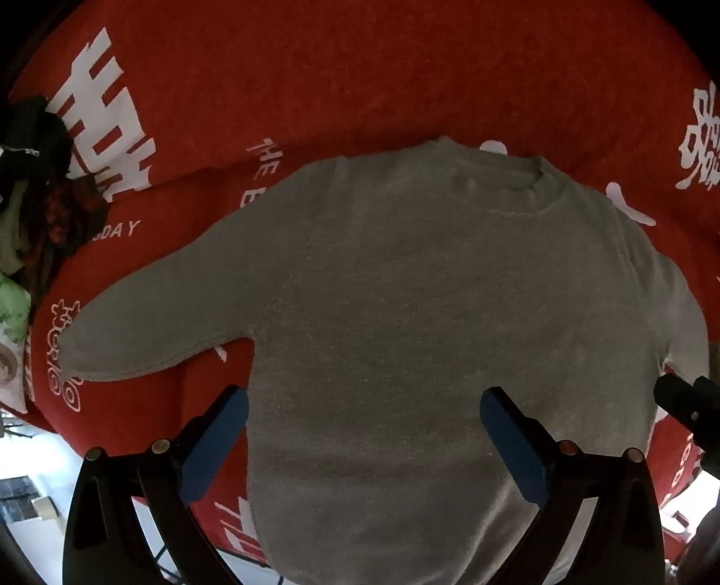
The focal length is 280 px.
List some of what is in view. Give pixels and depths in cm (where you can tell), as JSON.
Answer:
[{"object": "light floor", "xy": [51, 461]}, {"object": "red blanket", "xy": [315, 81], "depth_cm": 18.1}, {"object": "small grey sweater", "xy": [405, 293], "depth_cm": 20.8}]

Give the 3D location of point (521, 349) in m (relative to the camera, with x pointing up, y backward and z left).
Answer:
(-0.033, -0.187, -0.122)

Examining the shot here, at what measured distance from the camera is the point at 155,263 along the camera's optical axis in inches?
10.44

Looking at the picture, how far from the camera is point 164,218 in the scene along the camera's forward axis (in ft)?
0.941

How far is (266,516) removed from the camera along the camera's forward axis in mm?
179

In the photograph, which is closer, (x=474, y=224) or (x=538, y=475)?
(x=538, y=475)

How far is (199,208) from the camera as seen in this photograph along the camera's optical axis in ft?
0.956

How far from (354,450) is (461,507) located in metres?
0.095

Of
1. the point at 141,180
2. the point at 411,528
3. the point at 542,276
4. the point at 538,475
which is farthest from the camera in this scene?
the point at 141,180

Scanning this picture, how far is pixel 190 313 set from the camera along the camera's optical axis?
238 mm

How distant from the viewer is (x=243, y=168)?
29.3 centimetres

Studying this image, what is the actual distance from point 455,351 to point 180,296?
26.4cm

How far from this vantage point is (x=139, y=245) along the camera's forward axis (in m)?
0.279

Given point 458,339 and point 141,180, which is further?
point 141,180

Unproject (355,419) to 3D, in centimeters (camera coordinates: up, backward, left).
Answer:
(-7.7, -18.1, 0.5)

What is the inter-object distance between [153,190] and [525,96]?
1.533 ft

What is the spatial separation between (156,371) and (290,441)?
7.14 inches

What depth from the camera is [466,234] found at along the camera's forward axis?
0.720ft
